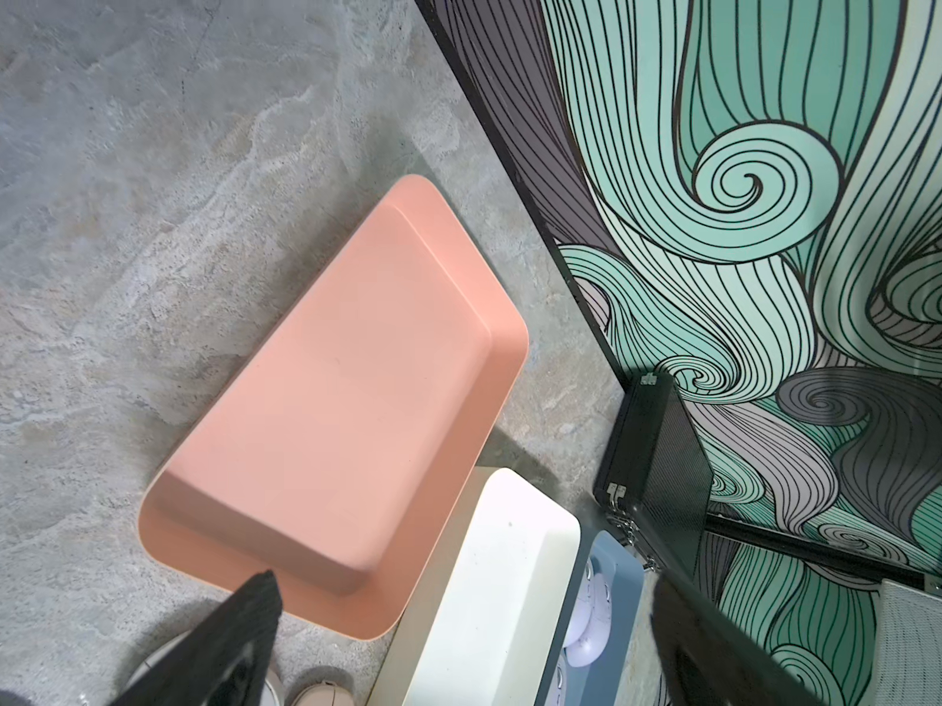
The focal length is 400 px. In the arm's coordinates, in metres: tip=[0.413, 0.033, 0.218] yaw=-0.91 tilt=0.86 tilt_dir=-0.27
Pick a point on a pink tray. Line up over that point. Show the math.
Pink tray: at (312, 479)
Spot straight below the gripper: (236, 446)
Gap right in the image ≈ 0.048 m
Gap up in the image ≈ -0.028 m
Image right, in the arm's axes = (cos(yaw), sin(yaw)) = (cos(-0.91), sin(-0.91)) = (0.614, -0.790)
Image up, in the arm's axes = (-sin(yaw), cos(yaw)) = (0.790, 0.614)
Move = gap right × image right + gap up × image up = 0.048 × (0.614, -0.790) + (-0.028) × (0.790, 0.614) = (0.007, -0.055) m
Goal = tip + move = (0.413, 0.033) + (0.007, -0.055) = (0.420, -0.022) m
Length of the move = √(0.007² + (-0.055)²) = 0.055 m
Lined up before moving (within 0.02 m)? 0.055 ≥ 0.02, so no
